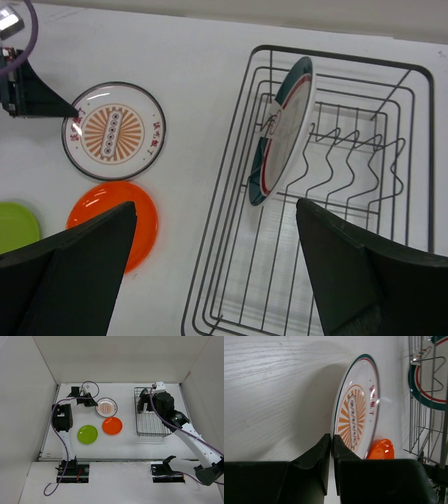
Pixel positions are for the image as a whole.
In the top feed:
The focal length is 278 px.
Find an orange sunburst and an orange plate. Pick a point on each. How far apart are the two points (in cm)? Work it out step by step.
Orange sunburst: pixel (113, 131), depth ≈ 50.3 cm
Orange plate: pixel (146, 223), depth ≈ 43.3 cm
Difference in the image plane ≈ 17.3 cm
Depth difference = 50.3 - 43.3 = 7.0 cm
Total distance = √(difference in the image plane² + depth difference²) = √(17.3² + 7.0²) = 18.7 cm
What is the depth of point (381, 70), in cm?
49.9
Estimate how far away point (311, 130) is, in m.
0.465
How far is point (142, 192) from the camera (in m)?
0.447
